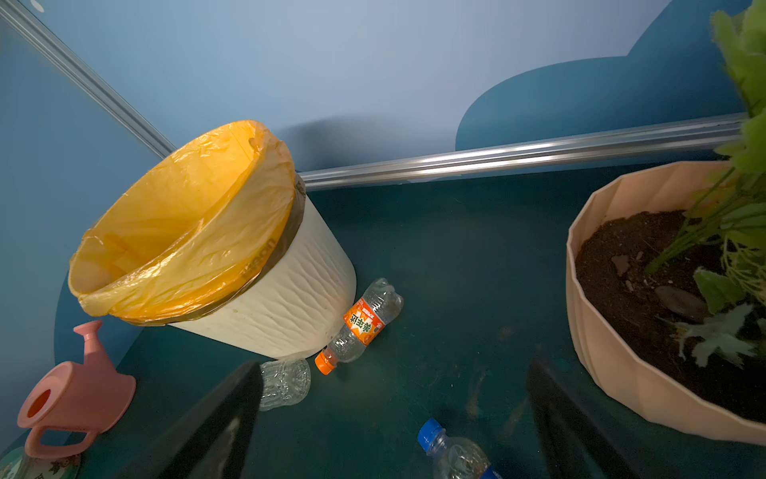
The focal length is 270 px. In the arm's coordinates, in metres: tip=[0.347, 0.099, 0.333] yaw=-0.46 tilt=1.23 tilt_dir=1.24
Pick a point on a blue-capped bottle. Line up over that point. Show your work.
Blue-capped bottle: pixel (459, 458)
Spot straight below the gripper: (472, 445)
Error right in the image ~ -0.014 m
Error up in the image ~ -0.010 m
Image right, in the arm's axes = (cos(yaw), sin(yaw)) = (cos(-0.46), sin(-0.46)) = (0.896, -0.444)
Image up, in the arm's axes = (-sin(yaw), cos(yaw)) = (0.444, 0.896)
Move = error right * image right + error up * image up = -0.014 * (0.896, -0.444) + (-0.010) * (0.444, 0.896) = (-0.017, -0.003) m
Target = tip + move = (0.347, 0.099) + (-0.017, -0.003) = (0.330, 0.096) m
Distance to move = sqrt((-0.017)**2 + (-0.003)**2) = 0.017 m
Lined up before moving (within 0.02 m)? 0.017 < 0.02, so yes
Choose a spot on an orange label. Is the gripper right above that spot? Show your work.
Orange label: pixel (365, 325)
Spot straight below the gripper: (472, 445)
Error right in the image ~ -0.124 m
Error up in the image ~ 0.136 m
Image right, in the arm's axes = (cos(yaw), sin(yaw)) = (cos(-0.46), sin(-0.46)) = (0.896, -0.444)
Image up, in the arm's axes = (-sin(yaw), cos(yaw)) = (0.444, 0.896)
Move = error right * image right + error up * image up = -0.124 * (0.896, -0.444) + 0.136 * (0.444, 0.896) = (-0.051, 0.177) m
Target = tip + move = (0.347, 0.099) + (-0.051, 0.177) = (0.296, 0.276) m
Distance to move = sqrt((-0.051)**2 + 0.177**2) = 0.184 m
Lined up (within 0.02 m)? 0.184 >= 0.02, so no
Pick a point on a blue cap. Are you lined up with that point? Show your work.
Blue cap: pixel (432, 428)
Spot straight below the gripper: (472, 445)
Error right in the image ~ -0.042 m
Error up in the image ~ 0.016 m
Image right, in the arm's axes = (cos(yaw), sin(yaw)) = (cos(-0.46), sin(-0.46)) = (0.896, -0.444)
Image up, in the arm's axes = (-sin(yaw), cos(yaw)) = (0.444, 0.896)
Move = error right * image right + error up * image up = -0.042 * (0.896, -0.444) + 0.016 * (0.444, 0.896) = (-0.031, 0.033) m
Target = tip + move = (0.347, 0.099) + (-0.031, 0.033) = (0.316, 0.132) m
Distance to move = sqrt((-0.031)**2 + 0.033**2) = 0.045 m
Lined up (within 0.02 m)? 0.045 >= 0.02, so no
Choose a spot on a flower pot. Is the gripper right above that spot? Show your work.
Flower pot: pixel (652, 190)
Spot straight below the gripper: (472, 445)
Error right in the image ~ 0.227 m
Error up in the image ~ 0.170 m
Image right, in the arm's axes = (cos(yaw), sin(yaw)) = (cos(-0.46), sin(-0.46)) = (0.896, -0.444)
Image up, in the arm's axes = (-sin(yaw), cos(yaw)) = (0.444, 0.896)
Move = error right * image right + error up * image up = 0.227 * (0.896, -0.444) + 0.170 * (0.444, 0.896) = (0.279, 0.052) m
Target = tip + move = (0.347, 0.099) + (0.279, 0.052) = (0.626, 0.151) m
Distance to move = sqrt(0.279**2 + 0.052**2) = 0.284 m
Lined up (within 0.02 m)? 0.284 >= 0.02, so no
